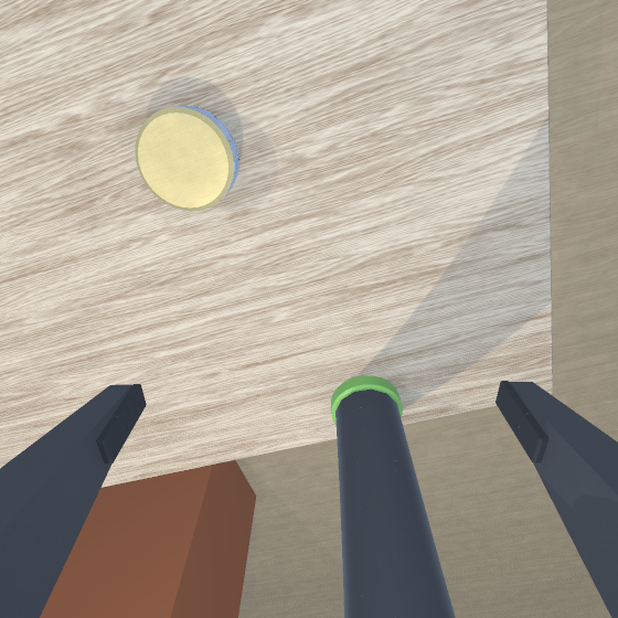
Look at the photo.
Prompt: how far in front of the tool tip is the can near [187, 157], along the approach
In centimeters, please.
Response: Approx. 27.2 centimeters.

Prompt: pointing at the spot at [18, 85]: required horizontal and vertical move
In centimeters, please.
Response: Left by 25.9 centimeters / up by 8.4 centimeters.

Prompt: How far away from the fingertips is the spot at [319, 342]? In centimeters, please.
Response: Approx. 36.3 centimeters.

